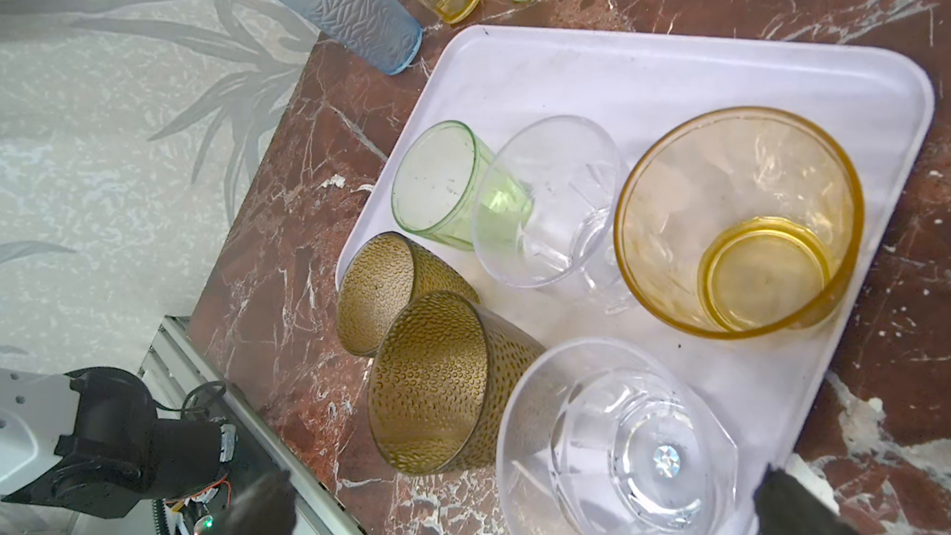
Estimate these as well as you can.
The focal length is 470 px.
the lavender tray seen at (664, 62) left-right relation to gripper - right
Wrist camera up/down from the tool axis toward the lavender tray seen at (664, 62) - up
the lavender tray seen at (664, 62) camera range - 32 cm
